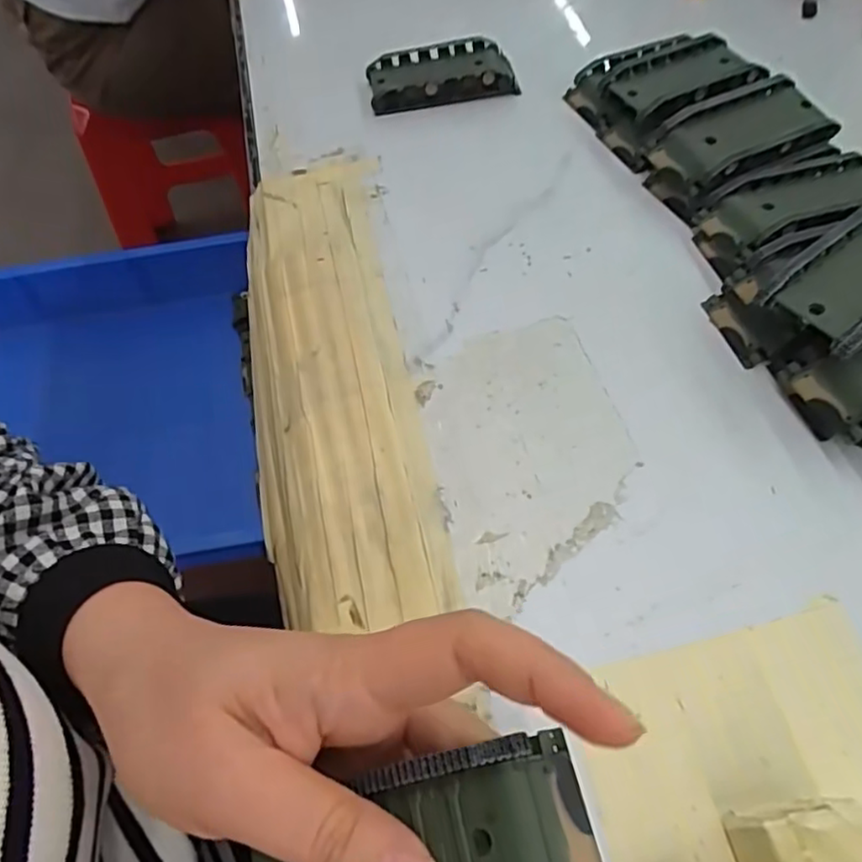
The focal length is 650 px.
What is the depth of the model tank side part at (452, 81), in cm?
43.4
